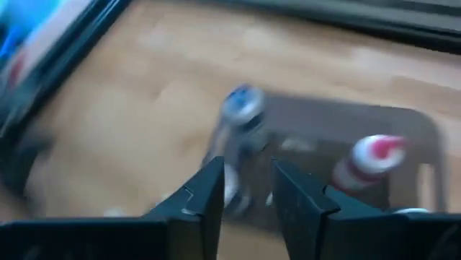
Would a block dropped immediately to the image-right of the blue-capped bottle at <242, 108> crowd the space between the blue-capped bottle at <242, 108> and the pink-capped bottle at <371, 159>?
yes
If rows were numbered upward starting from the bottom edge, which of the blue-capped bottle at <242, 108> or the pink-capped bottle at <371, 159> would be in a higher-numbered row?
the blue-capped bottle
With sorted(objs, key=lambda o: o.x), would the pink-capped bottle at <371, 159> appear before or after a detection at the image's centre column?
after
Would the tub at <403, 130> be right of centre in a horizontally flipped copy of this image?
no
